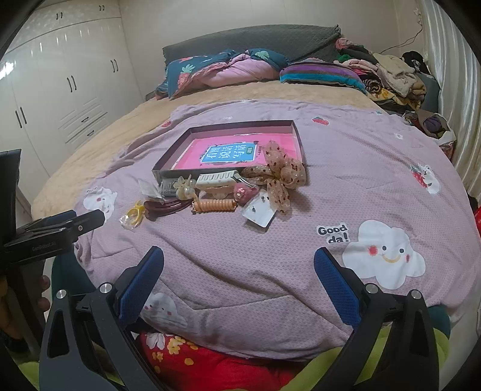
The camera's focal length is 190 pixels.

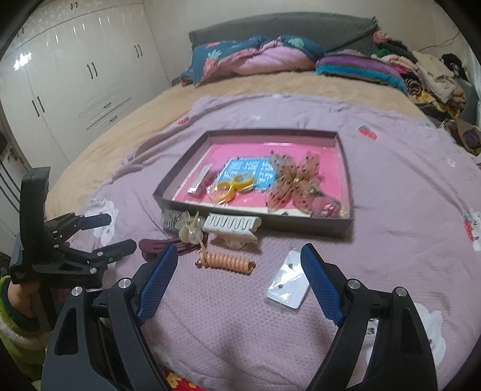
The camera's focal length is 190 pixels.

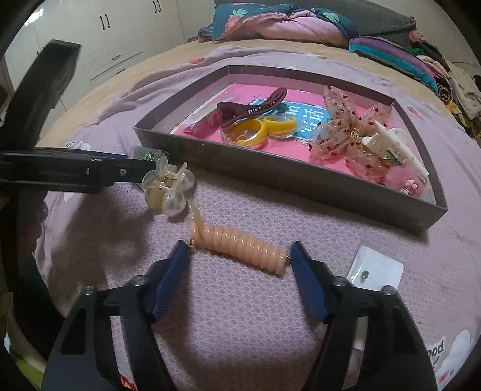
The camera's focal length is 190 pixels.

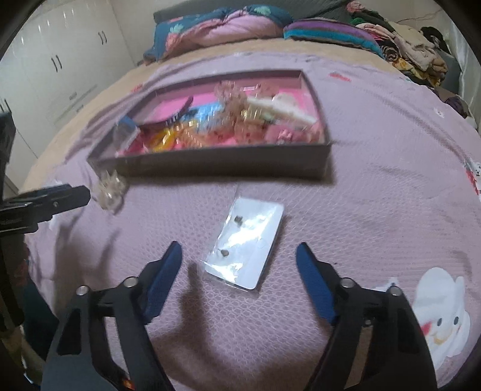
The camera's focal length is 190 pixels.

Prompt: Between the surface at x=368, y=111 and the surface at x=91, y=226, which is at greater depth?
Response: It would be the surface at x=368, y=111.

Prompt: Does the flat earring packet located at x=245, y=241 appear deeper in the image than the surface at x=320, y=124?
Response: No.

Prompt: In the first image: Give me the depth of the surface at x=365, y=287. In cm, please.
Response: About 6.4 cm from the camera.

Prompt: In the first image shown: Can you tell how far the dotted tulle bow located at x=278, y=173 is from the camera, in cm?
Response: Somewhere near 28.3 cm.

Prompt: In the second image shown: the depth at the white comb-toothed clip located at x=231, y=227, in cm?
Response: Roughly 22.4 cm from the viewpoint.

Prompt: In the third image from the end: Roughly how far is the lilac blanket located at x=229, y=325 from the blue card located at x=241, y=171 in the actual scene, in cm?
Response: I'd say 25.4 cm.

